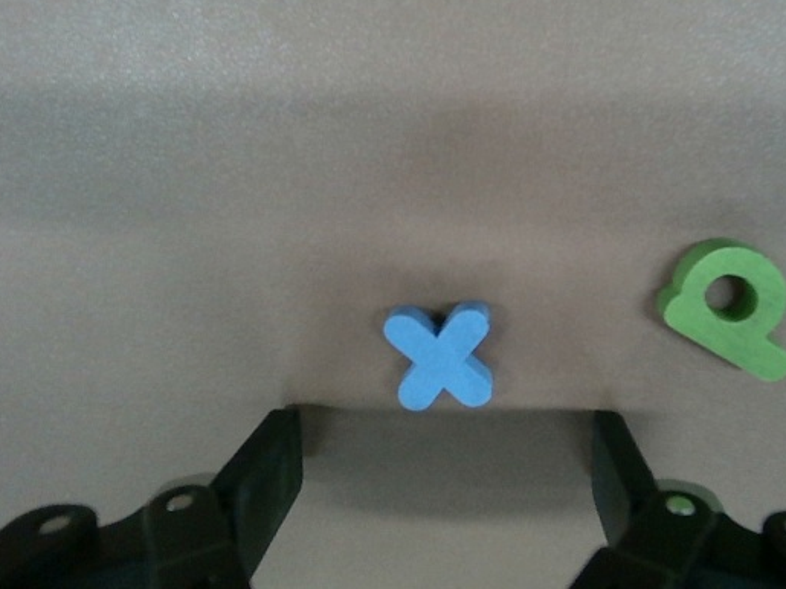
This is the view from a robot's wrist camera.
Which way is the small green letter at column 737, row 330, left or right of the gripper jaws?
right

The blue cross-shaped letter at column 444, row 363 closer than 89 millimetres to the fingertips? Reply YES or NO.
YES

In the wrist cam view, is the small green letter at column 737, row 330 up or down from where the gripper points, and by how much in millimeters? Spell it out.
forty-two millimetres up

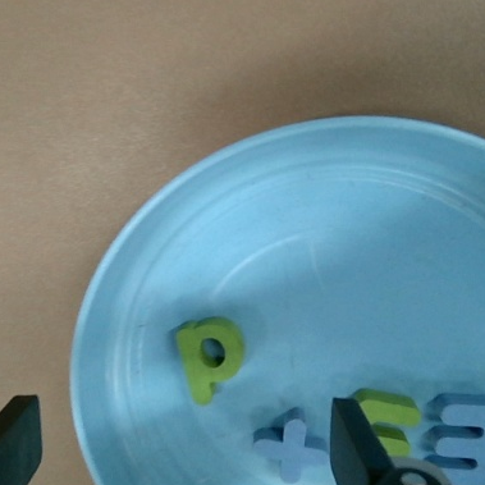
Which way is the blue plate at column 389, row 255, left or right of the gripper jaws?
right

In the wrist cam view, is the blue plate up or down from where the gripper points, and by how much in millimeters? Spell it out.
fifty-four millimetres up

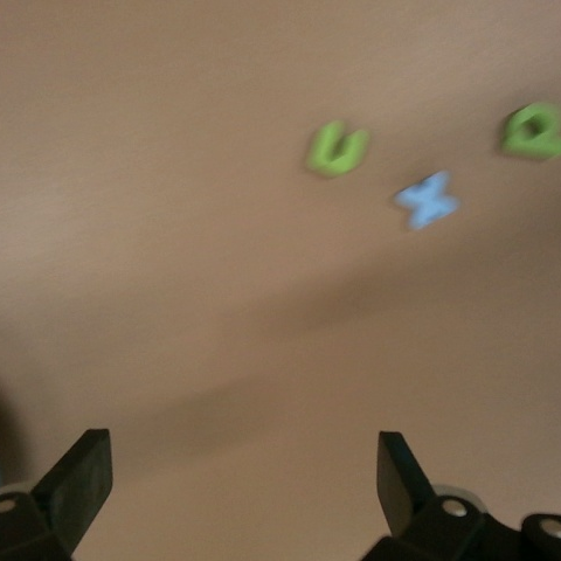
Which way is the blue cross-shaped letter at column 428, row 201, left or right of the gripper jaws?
right

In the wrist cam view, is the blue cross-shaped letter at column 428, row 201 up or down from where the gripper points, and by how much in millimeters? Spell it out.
one hundred one millimetres up

